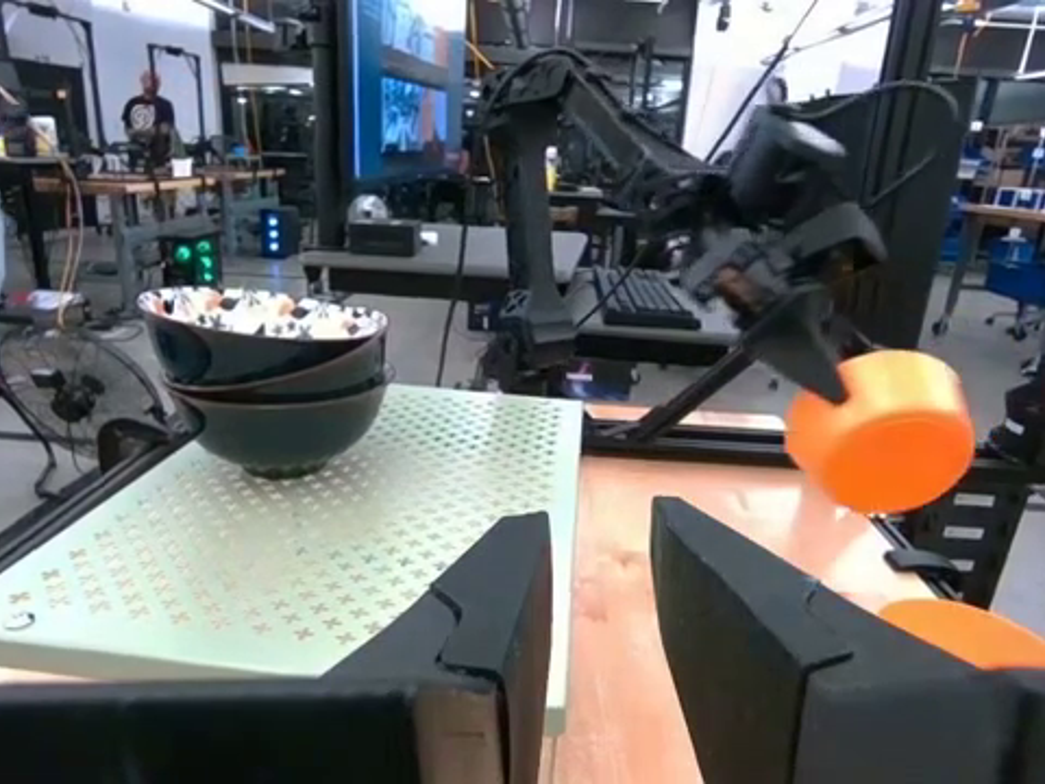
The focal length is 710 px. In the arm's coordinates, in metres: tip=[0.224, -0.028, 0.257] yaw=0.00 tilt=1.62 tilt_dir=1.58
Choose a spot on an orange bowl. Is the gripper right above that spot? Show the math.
Orange bowl: at (882, 447)
Going straight down, the gripper lands: below the image
Error right in the image ≈ 0.230 m
Error up in the image ≈ 0.336 m
Image right, in the arm's axes = (cos(yaw), sin(yaw)) = (cos(0.00), sin(0.00)) = (1.000, 0.000)
Image up, in the arm's axes = (-sin(yaw), cos(yaw)) = (0.000, 1.000)
Move = error right * image right + error up * image up = 0.230 * (1.000, 0.000) + 0.336 * (0.000, 1.000) = (0.230, 0.336) m
Target = tip + move = (0.224, -0.028) + (0.230, 0.336) = (0.454, 0.308) m
Length of the move = sqrt(0.230^2 + 0.336^2) = 0.407 m
Lined up (within 0.02 m)? 0.407 >= 0.02, so no
